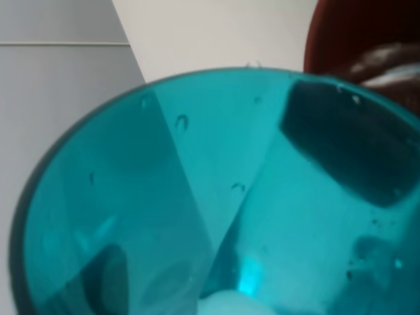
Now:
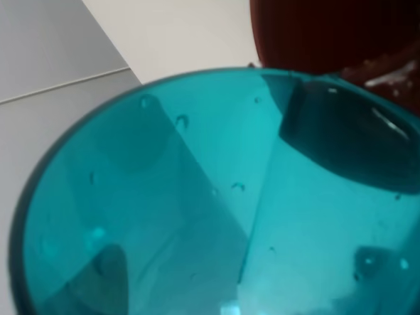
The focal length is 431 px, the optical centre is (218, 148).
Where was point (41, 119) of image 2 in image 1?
[20, 70]
